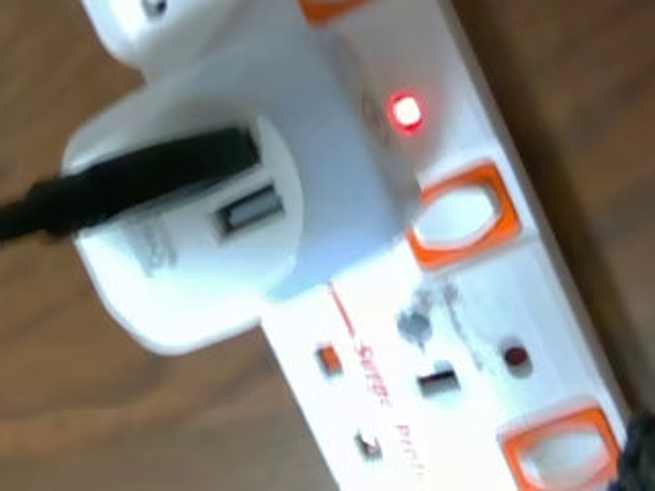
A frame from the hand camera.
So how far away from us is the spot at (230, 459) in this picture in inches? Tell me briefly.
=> About 8 in.
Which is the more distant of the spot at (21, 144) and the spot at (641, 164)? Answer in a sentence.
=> The spot at (21, 144) is farther.
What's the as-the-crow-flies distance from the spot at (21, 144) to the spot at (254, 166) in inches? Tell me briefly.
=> Approximately 5 in.
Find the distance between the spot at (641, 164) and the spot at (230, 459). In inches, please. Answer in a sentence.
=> That's roughly 6 in.
